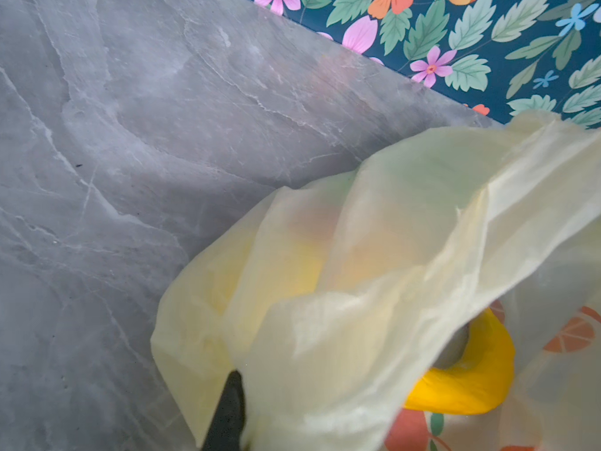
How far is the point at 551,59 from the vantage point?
47.1 cm

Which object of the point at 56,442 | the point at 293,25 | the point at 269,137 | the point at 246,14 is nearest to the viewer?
the point at 56,442

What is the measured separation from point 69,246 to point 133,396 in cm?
8.2

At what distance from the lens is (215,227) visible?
0.645 feet

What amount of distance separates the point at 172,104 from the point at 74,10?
0.350 ft

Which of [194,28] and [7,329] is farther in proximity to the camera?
[194,28]

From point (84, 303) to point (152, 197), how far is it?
2.78 inches

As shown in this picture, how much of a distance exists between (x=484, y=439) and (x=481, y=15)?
436 millimetres

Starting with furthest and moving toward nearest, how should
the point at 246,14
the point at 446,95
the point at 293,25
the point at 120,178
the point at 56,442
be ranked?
the point at 446,95, the point at 293,25, the point at 246,14, the point at 120,178, the point at 56,442

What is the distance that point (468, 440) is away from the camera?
0.21 metres

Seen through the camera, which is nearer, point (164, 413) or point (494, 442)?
point (164, 413)

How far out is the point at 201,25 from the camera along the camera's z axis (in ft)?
0.90

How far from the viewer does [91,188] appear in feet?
0.54

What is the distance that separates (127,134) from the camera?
189mm

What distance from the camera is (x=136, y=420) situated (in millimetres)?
136

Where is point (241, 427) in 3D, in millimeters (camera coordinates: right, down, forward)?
(-14, 42, 67)

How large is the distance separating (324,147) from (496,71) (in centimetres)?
35.3

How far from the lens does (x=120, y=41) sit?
0.22m

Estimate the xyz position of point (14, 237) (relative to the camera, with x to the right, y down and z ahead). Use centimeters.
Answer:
(-15.1, 0.6, 13.5)

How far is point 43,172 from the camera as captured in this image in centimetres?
15.3

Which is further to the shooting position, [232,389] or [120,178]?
[120,178]

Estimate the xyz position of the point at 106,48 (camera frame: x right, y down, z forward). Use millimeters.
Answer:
(-152, -130, 208)

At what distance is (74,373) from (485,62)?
0.57 metres
